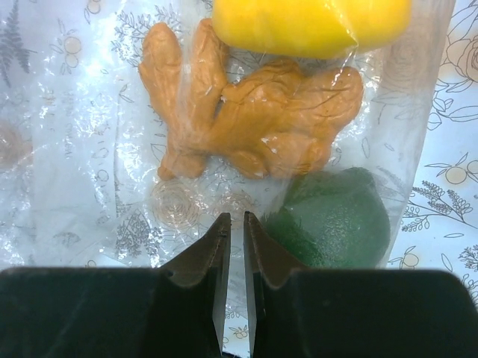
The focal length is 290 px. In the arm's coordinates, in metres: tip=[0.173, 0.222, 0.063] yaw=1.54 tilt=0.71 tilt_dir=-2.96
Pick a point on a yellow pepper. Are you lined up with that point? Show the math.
Yellow pepper: pixel (317, 29)
Where the gripper would land if lowered straight down: (250, 197)
Error right in the picture: about 0.034 m
Error up in the picture: about 0.084 m
Picture right, in the arm's axes = (cos(yaw), sin(yaw)) = (cos(1.54), sin(1.54)) = (0.031, 1.000)
Picture up, in the arm's axes = (-sin(yaw), cos(yaw)) = (-1.000, 0.031)
Move = error right * picture right + error up * picture up = 0.034 * (0.031, 1.000) + 0.084 * (-1.000, 0.031) = (-0.083, 0.037) m
Goal = tip + move = (0.173, 0.222) + (-0.083, 0.037) = (0.090, 0.259) m
Distance to move = sqrt((-0.083)^2 + 0.037^2) = 0.091 m
Lined up (within 0.02 m)? 0.091 >= 0.02, so no
